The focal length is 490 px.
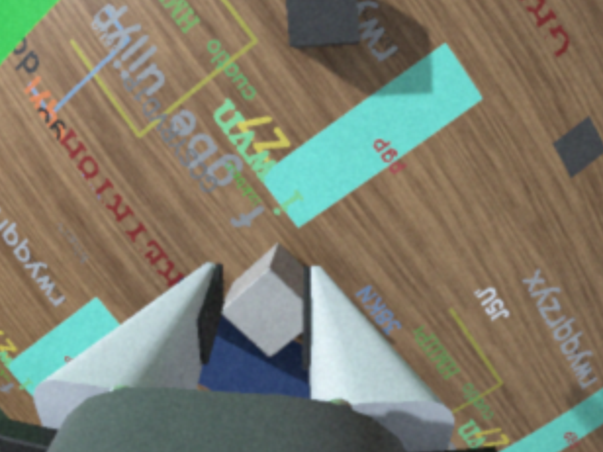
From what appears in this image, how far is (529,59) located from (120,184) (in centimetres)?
27.9

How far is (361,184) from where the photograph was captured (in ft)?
1.001

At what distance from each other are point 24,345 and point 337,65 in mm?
341

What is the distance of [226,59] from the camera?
287mm

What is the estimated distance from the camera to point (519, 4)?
0.856ft

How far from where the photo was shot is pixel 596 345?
1.080ft

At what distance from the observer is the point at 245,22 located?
279 millimetres

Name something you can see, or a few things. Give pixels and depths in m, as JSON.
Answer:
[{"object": "cube", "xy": [322, 10], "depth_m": 0.239}, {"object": "block", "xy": [269, 300], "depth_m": 0.287}]

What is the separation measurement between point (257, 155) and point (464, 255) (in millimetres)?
150

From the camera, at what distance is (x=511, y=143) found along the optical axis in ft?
0.947

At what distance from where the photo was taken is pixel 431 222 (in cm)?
30.9

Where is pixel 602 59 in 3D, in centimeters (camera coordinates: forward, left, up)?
(26.5, -19.5, 10.3)

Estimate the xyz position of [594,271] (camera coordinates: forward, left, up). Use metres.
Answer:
(0.311, -0.208, -0.036)

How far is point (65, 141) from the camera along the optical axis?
312 millimetres
